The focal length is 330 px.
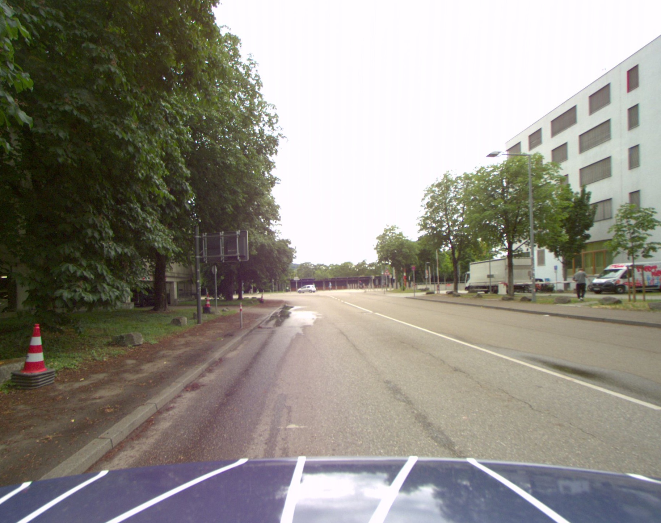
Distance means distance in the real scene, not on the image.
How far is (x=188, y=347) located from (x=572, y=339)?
10465mm

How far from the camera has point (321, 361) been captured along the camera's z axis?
7.37 meters

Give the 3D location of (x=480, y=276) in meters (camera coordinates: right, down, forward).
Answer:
(15.80, 1.79, 36.69)

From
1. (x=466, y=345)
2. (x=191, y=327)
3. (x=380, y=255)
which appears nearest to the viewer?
(x=466, y=345)

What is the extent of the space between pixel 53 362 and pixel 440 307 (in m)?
19.6

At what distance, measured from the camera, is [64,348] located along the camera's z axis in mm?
7584

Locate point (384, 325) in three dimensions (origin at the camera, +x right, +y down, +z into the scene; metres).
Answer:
(2.15, 2.66, 13.61)

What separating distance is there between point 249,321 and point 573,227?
32336mm

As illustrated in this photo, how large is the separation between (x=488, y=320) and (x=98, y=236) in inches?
541

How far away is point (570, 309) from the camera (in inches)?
616

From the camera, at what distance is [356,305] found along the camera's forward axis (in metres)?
26.1

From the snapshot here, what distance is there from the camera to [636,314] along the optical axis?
13247 mm

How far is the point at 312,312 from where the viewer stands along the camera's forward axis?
2176 cm

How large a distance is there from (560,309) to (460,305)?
5.96m

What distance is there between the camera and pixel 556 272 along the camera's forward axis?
36.9 m

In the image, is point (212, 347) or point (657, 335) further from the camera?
point (657, 335)

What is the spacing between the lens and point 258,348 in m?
9.37

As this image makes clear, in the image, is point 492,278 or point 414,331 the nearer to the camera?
point 414,331

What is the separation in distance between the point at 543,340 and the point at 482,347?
2051 millimetres

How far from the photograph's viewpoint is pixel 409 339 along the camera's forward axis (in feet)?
33.4

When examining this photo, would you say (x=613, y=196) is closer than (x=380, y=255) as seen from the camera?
Yes

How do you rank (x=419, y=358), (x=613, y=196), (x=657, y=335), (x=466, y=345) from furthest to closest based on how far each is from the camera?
(x=613, y=196) → (x=657, y=335) → (x=466, y=345) → (x=419, y=358)

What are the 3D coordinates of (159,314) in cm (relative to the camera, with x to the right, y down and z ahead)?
(-870, 265, 1578)
